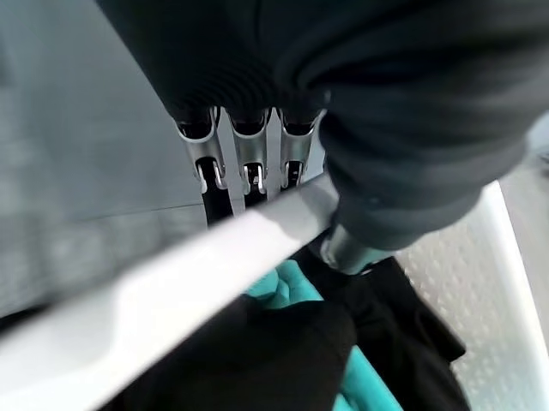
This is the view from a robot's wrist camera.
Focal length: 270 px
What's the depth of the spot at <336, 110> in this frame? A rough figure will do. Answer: ~0.06 meters
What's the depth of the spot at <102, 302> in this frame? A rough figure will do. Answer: ~0.08 meters
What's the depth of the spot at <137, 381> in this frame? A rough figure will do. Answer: ~0.08 meters
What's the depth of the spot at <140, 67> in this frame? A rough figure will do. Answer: ~0.07 meters
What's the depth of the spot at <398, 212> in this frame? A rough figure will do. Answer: ~0.07 meters
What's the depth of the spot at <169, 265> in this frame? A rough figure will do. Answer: ~0.08 meters
